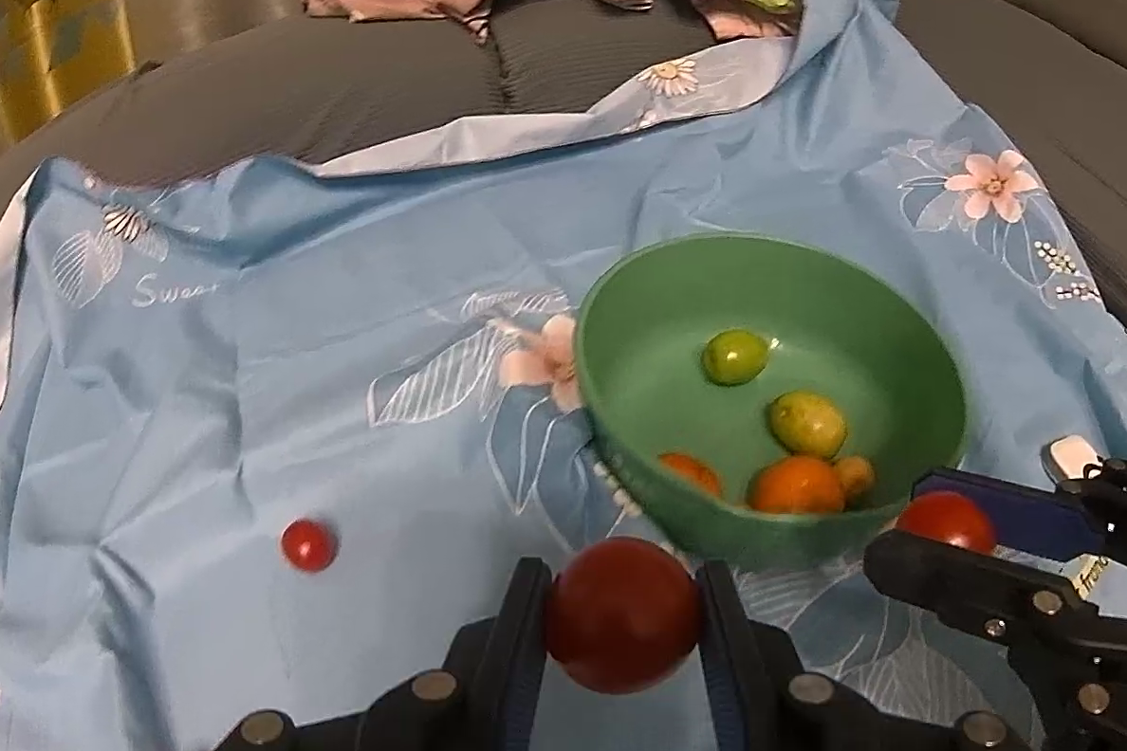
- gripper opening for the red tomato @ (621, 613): 3.1 cm
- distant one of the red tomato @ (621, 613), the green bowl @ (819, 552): The green bowl
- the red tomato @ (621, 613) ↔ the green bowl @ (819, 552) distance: 17.4 cm
